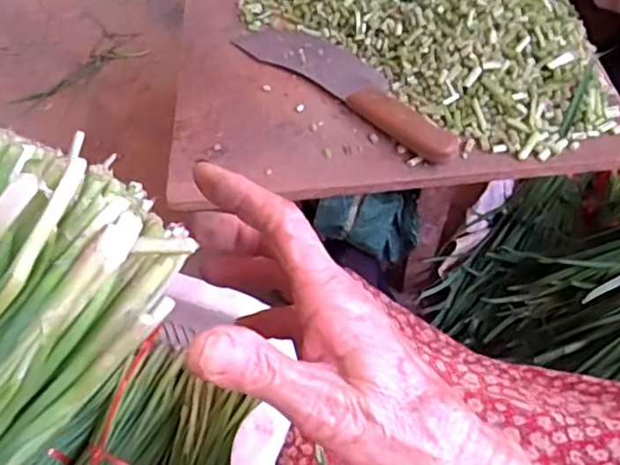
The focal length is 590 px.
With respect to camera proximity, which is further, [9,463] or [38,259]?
[9,463]

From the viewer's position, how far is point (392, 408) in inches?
8.48

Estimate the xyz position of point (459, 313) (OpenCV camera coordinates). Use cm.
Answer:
(20.6, 11.2, 82.9)

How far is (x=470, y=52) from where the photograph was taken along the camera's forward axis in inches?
23.73

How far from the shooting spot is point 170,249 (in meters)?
0.21

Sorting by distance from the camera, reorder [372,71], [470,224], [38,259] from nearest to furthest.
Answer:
[38,259] → [372,71] → [470,224]

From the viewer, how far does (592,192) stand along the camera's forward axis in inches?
37.15

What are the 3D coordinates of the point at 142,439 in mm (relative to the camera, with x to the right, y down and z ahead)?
(-150, 185, 523)

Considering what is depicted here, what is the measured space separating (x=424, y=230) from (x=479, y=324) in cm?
15.0

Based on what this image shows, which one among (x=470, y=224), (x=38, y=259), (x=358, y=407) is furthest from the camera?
(x=470, y=224)

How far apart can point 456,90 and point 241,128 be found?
21.7 cm

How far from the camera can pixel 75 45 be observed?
1.39m

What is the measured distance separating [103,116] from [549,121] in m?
0.91

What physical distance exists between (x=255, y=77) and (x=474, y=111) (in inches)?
9.14

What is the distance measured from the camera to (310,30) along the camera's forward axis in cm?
69.0

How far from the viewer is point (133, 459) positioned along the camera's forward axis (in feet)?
1.70

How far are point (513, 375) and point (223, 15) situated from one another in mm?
523

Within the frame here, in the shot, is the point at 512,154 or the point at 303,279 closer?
the point at 303,279

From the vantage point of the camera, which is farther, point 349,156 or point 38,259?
point 349,156

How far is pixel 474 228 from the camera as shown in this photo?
3.009 feet

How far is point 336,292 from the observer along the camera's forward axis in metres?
0.23

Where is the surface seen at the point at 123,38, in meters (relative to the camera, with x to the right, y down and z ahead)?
(-0.444, -0.462, 1.396)

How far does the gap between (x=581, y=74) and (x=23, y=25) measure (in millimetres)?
1345
